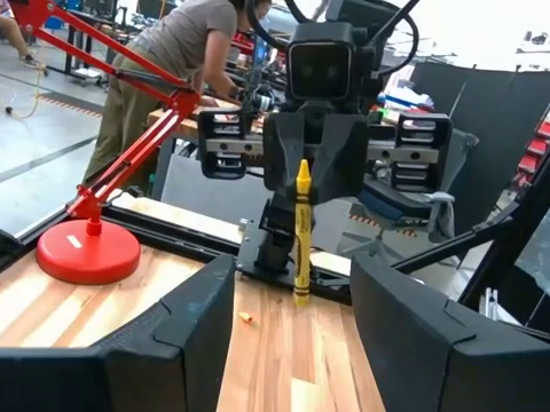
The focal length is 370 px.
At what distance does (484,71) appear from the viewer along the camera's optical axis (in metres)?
3.591

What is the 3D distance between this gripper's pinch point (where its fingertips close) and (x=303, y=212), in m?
0.107

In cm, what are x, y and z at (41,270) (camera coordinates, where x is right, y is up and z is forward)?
(-33.0, -9.2, 50.9)

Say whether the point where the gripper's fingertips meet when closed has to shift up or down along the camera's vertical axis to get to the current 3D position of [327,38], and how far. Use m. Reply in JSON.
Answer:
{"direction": "up", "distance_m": 0.137}

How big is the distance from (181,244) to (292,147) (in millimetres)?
459

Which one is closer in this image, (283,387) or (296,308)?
(283,387)

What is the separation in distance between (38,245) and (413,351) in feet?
1.916

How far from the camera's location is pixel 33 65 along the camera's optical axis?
5198mm

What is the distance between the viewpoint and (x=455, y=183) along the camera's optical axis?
3137 millimetres

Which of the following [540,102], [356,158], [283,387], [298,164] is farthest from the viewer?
[540,102]

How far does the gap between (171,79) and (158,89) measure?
0.084 ft

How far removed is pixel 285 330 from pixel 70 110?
15.240 feet

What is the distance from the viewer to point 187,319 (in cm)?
6.6

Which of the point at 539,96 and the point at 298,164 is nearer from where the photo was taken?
the point at 298,164

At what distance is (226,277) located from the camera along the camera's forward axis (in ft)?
0.290

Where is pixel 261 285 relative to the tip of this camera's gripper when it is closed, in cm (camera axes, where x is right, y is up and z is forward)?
(-2.9, -11.8, 53.3)

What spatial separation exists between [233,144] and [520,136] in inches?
125.87

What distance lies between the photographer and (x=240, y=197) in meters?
1.603

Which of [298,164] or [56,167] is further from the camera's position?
[56,167]

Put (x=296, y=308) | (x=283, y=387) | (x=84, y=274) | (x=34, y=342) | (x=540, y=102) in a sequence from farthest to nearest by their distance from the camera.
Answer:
(x=540, y=102) > (x=296, y=308) > (x=84, y=274) > (x=283, y=387) > (x=34, y=342)

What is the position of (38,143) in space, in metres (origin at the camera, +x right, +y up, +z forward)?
(-2.073, 0.548, 3.157)

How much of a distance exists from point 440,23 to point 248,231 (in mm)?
4784

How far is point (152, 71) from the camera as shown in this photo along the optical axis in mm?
511

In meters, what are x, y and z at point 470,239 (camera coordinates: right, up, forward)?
(0.319, -0.055, 0.615)

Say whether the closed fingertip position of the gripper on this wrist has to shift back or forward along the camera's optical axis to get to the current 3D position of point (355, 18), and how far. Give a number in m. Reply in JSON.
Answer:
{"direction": "forward", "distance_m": 0.199}

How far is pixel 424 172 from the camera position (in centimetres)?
27.7

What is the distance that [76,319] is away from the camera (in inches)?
17.74
